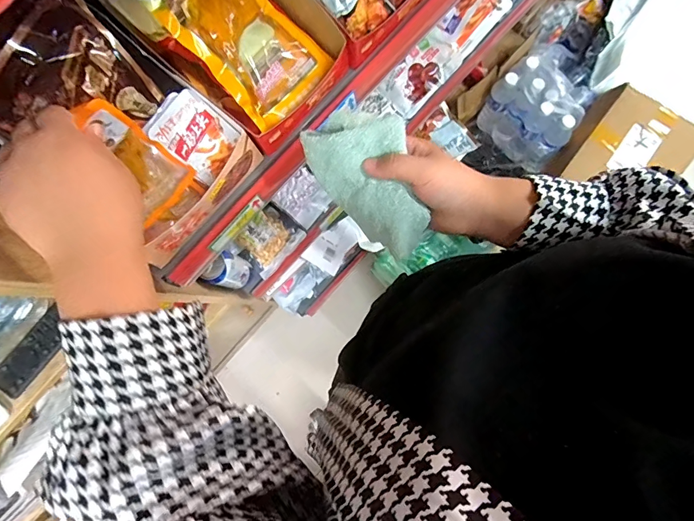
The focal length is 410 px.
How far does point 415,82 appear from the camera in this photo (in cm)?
88.0

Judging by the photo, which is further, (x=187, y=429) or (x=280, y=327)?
(x=280, y=327)

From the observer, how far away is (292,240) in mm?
859

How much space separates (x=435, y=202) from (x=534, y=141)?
0.836m

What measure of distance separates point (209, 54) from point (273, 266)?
47.8cm

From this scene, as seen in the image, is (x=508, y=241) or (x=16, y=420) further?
(x=16, y=420)

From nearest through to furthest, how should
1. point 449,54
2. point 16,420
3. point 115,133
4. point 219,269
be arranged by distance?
point 115,133
point 16,420
point 219,269
point 449,54

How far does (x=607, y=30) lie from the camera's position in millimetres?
1099

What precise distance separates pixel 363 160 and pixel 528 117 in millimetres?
842

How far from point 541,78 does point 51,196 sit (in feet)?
3.498

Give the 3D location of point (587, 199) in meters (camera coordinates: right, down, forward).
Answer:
(0.204, -0.052, 0.348)

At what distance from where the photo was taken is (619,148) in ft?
3.227

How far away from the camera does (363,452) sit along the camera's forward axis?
23.7 centimetres

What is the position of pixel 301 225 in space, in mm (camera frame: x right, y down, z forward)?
(-96, -75, 866)

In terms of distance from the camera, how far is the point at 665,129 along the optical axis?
987 mm

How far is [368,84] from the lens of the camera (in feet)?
1.744

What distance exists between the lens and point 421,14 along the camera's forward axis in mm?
528

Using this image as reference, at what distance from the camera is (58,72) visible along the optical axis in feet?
1.324

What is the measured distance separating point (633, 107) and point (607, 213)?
90.2 cm

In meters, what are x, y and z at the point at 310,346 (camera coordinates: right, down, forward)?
(-0.124, 0.292, 1.390)

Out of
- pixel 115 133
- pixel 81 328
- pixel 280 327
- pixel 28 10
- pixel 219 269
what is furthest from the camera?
pixel 280 327

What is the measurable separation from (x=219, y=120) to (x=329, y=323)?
0.993m

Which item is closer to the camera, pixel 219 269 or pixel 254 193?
pixel 254 193
